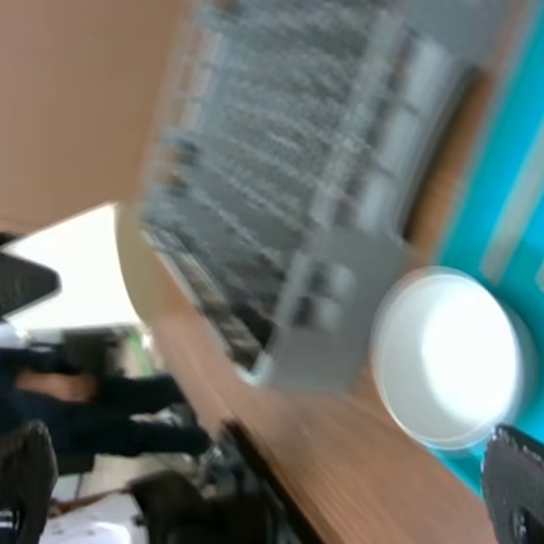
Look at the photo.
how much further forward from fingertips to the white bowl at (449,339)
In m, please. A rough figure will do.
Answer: About 0.25 m.
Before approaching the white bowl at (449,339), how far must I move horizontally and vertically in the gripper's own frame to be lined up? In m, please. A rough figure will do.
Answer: 0.14 m right, 0.14 m down.
